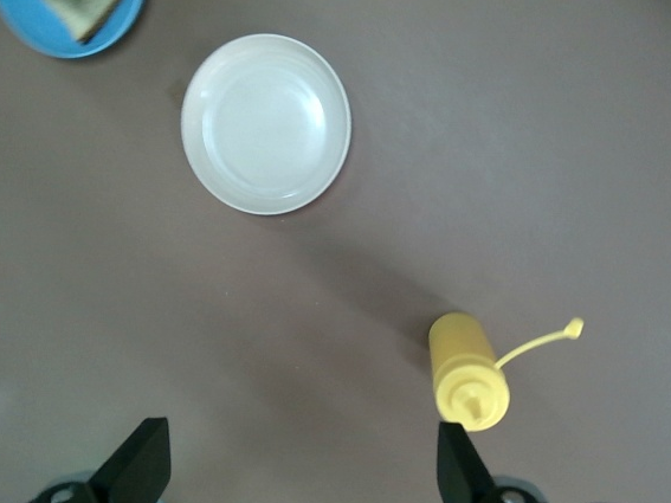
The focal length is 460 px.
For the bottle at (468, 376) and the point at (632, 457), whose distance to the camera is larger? The point at (632, 457) is the more distant one.
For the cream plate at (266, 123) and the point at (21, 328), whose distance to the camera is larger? The point at (21, 328) is the more distant one.
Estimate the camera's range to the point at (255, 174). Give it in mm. Close to 555 mm.
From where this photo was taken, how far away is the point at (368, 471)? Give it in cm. 59 cm or so.
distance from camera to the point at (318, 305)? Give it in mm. Roughly 570 mm from the viewpoint.
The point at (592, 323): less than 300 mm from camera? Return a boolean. false
